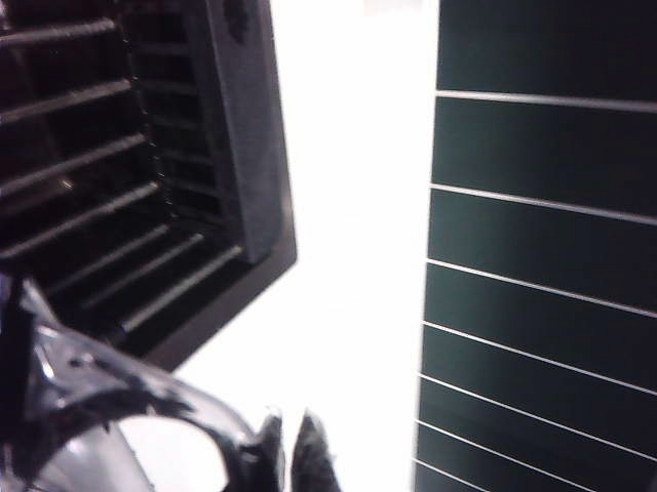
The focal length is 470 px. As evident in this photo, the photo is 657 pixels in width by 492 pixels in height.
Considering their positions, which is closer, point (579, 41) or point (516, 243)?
point (579, 41)

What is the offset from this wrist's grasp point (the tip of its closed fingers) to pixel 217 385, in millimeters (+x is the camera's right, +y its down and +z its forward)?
(-66, 54, 205)

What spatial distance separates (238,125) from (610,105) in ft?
0.78

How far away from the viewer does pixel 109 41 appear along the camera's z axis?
0.839 ft

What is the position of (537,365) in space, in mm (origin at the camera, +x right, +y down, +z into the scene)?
(187, 112, 433)

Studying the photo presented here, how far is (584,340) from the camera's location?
1.298ft

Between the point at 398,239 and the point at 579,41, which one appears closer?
the point at 579,41

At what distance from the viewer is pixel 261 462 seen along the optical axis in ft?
0.27

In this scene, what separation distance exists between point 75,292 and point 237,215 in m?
0.10

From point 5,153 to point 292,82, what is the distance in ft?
0.52

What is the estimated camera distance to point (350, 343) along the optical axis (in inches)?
18.73

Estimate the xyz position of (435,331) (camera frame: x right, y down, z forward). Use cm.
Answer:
(10.3, 8.9, 47.4)

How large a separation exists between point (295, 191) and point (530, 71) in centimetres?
17.9

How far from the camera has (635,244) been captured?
1.106ft

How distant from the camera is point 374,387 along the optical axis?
0.55 m

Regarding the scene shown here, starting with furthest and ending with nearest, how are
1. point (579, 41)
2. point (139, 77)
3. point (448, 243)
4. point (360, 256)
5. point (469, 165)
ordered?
point (360, 256)
point (448, 243)
point (469, 165)
point (579, 41)
point (139, 77)

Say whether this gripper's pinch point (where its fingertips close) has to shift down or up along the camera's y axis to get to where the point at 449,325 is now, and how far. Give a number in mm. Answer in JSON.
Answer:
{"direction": "down", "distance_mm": 43}

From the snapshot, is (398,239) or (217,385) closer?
(217,385)

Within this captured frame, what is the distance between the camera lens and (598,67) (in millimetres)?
296

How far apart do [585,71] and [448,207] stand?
0.464ft

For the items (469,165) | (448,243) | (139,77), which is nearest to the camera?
(139,77)

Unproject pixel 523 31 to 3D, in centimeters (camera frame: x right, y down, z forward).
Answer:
(12.4, -14.0, 30.8)

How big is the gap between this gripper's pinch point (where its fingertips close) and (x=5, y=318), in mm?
81

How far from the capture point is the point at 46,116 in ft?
0.79

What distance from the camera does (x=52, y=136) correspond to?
0.25m

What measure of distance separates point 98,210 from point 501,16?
283 mm

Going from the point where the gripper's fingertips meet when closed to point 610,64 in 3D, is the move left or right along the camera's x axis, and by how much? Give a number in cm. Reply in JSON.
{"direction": "right", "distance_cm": 18.1}
